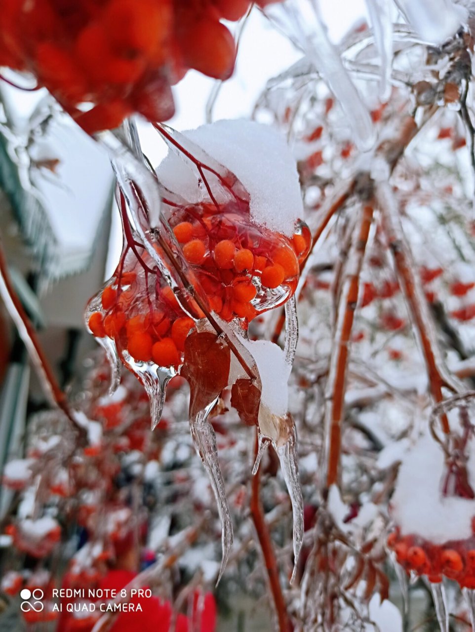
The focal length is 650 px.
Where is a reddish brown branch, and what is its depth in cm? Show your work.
Location: (343, 347)
Edges: (327, 483), (364, 207)
Size in the image = sqrt((364 - 327)^2 + (483 - 207)^2) = 278 px
True size: about 18.0 cm
Depth = focal length * true size / size in the image = 650 * 18.0 / 278 = 42.1 cm
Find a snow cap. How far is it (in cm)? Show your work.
Location: (249, 167)
Edges: (182, 133), (300, 196)
Size in the image = sqrt((300 - 182)^2 + (196 - 133)^2) = 134 px
True size: about 5.6 cm
Depth = focal length * true size / size in the image = 650 * 5.6 / 134 = 27.2 cm
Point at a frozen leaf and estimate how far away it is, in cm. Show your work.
Location: (205, 368)
Edges: (192, 418), (208, 332)
Size in the image = sqrt((208 - 192)^2 + (418 - 332)^2) = 87 px
True size: about 2.9 cm
Depth = focal length * true size / size in the image = 650 * 2.9 / 87 = 21.7 cm
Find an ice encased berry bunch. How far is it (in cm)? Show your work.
Location: (212, 247)
Edges: (129, 366), (278, 136)
Size in the image = sqrt((278 - 129)^2 + (366 - 136)^2) = 274 px
True size: about 10.0 cm
Depth = focal length * true size / size in the image = 650 * 10.0 / 274 = 23.7 cm
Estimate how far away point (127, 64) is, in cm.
15.5
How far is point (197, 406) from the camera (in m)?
0.215
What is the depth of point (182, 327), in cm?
22.7
